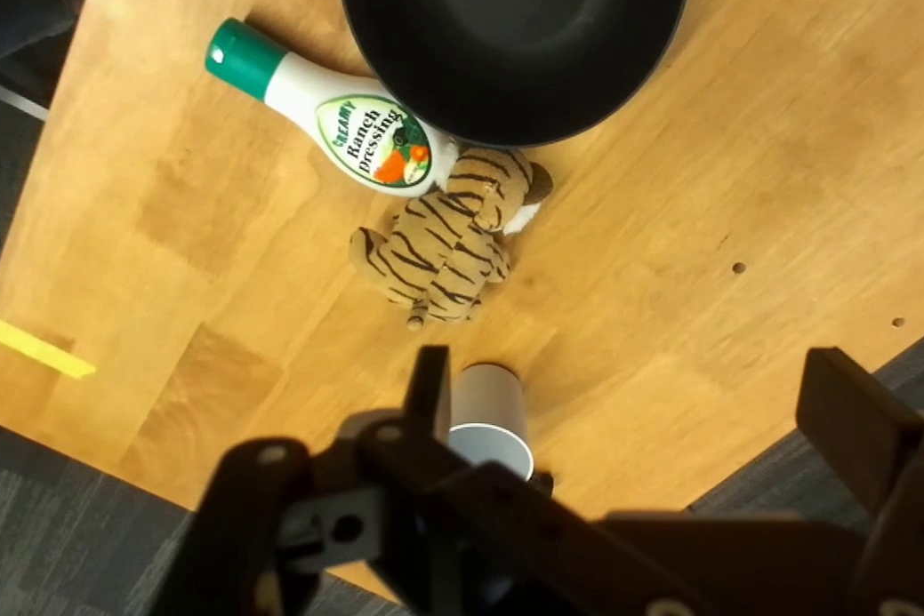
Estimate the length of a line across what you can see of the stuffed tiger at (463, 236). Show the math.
True size ≈ 12.5 cm
Opposite edges: (385, 294), (548, 174)
Size in pixels = √((548 − 385)² + (294 − 174)²) = 202 px
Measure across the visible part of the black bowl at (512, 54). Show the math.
True size ≈ 15.1 cm
Opposite edges: (368, 61), (658, 61)
Size in pixels = 658 − 368 = 290 px
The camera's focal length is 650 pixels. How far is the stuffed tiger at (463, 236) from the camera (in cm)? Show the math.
Depth = focal length × true size / size in pixels = 650 × 12.5 / 202 = 40.2 cm
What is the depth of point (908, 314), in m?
0.48
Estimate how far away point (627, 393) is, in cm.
54.0
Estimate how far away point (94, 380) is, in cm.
56.7
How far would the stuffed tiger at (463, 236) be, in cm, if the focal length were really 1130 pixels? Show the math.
Depth = focal length × true size / size in pixels = 1130 × 12.5 / 202 = 69.9 cm
